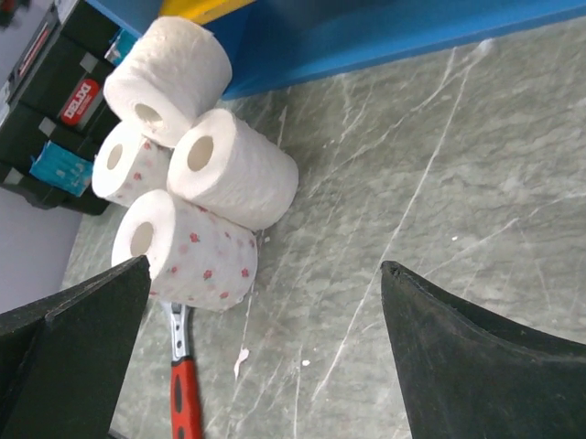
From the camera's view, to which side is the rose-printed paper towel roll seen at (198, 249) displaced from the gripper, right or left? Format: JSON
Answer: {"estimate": "left"}
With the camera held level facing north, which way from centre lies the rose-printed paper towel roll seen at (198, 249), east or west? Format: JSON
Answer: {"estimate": "west"}
